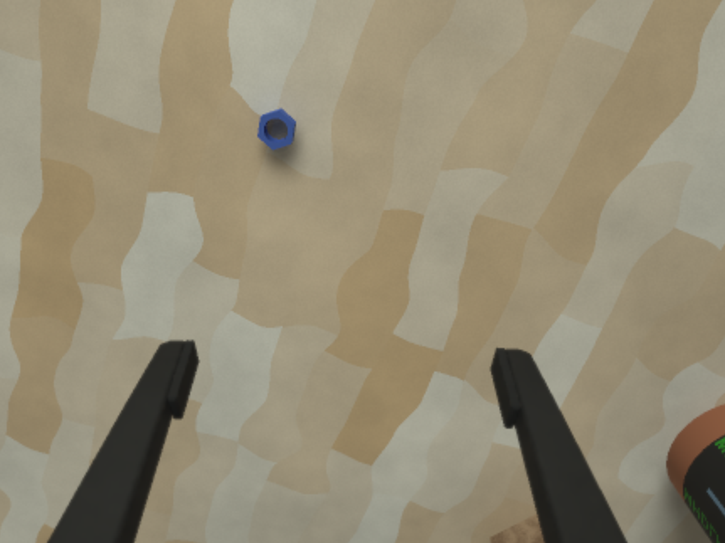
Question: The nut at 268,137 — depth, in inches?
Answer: 7.9 inches.

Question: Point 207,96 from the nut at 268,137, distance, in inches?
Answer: 1.1 inches.

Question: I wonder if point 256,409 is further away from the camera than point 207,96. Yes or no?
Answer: Yes.

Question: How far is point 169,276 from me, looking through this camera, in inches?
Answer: 9.1 inches.

